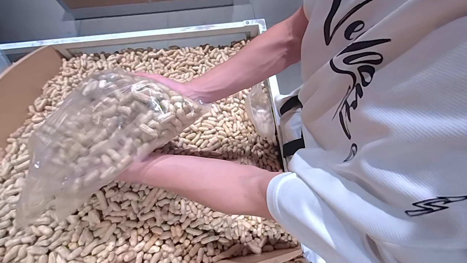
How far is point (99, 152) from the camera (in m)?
0.334
